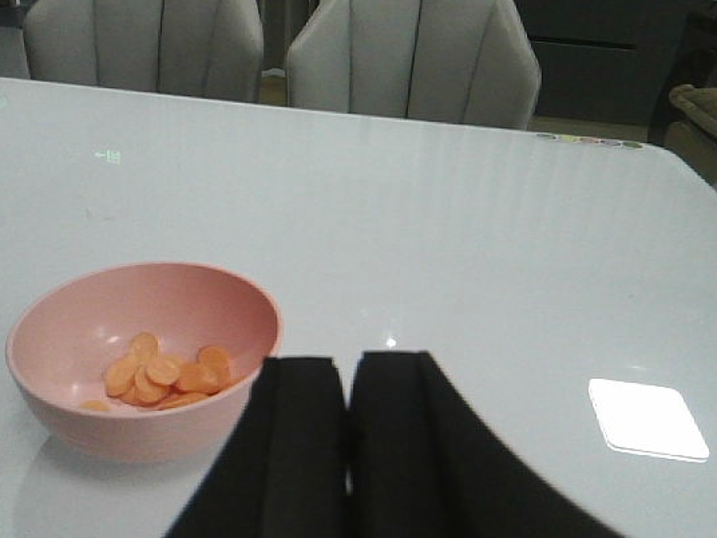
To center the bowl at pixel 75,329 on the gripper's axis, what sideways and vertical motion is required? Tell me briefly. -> The gripper should go 0.146 meters left and 0.112 meters down.
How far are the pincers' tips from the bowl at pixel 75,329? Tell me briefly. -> Distance is 0.288 meters.
